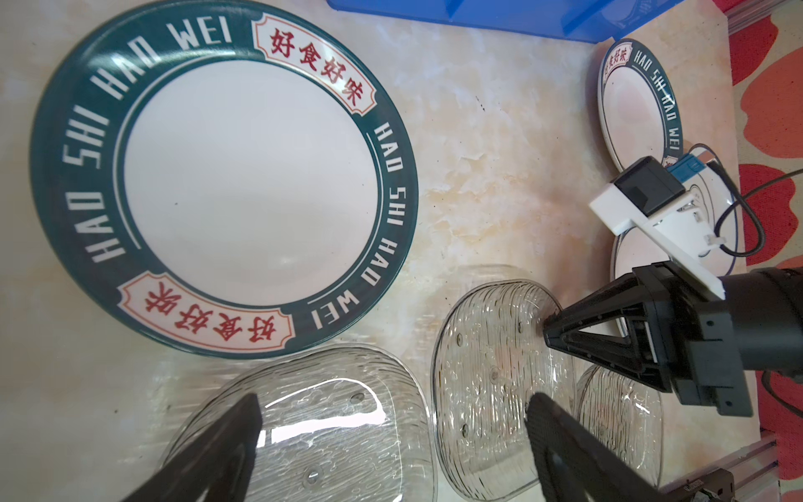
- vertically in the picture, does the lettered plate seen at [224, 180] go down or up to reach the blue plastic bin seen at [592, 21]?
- Up.
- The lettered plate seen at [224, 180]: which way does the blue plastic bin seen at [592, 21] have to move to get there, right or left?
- Left.
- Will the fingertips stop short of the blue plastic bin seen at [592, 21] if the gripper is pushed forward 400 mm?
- No.
